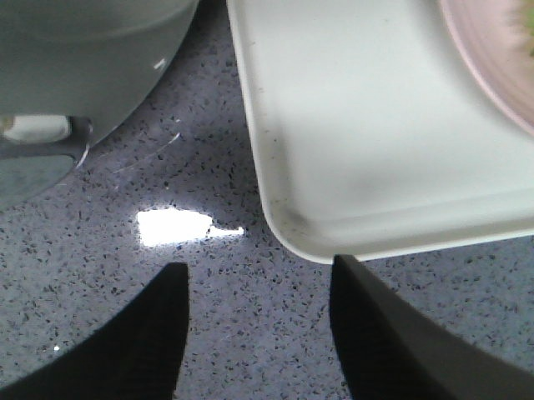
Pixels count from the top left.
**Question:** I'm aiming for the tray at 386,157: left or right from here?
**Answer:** right

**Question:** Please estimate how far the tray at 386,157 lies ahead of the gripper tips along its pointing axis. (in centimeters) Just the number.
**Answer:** 8.4

